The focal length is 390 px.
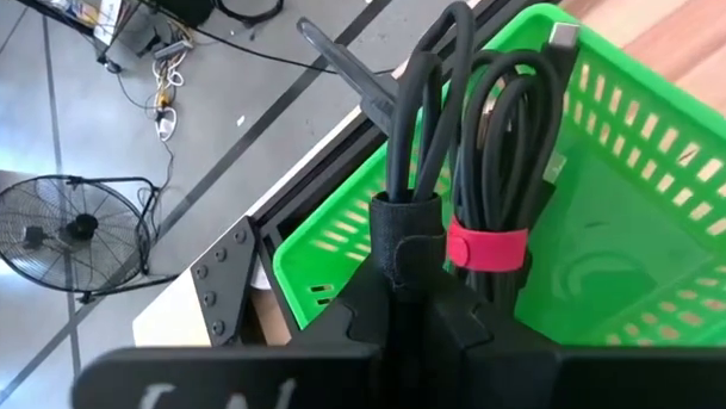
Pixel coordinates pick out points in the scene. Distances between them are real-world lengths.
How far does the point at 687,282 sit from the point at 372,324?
5.33 inches

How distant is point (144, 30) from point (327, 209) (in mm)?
2574

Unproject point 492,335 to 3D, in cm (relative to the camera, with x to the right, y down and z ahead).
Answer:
(2.1, 2.1, 6.1)

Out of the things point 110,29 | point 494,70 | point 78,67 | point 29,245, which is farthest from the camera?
point 78,67

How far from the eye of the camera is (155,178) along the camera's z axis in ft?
6.256

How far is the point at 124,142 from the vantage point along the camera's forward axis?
2.144 meters

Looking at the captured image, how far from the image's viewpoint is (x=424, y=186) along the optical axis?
8.5 cm

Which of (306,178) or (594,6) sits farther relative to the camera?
(306,178)

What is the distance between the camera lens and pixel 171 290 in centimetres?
29.6

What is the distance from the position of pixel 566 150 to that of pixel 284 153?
1.371 m

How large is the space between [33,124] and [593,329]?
12.721 feet

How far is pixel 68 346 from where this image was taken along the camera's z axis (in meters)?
2.056

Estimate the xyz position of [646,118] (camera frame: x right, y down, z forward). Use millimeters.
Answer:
(91, -28, 122)

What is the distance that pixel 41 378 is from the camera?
214.1 cm

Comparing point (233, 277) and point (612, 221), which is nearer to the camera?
point (612, 221)

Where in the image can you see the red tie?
(486, 247)

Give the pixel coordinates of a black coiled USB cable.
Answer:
(481,130)

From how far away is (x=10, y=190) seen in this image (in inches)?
60.43

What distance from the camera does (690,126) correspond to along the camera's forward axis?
0.108 metres

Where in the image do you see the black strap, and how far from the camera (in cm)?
(405, 231), 8.3 cm
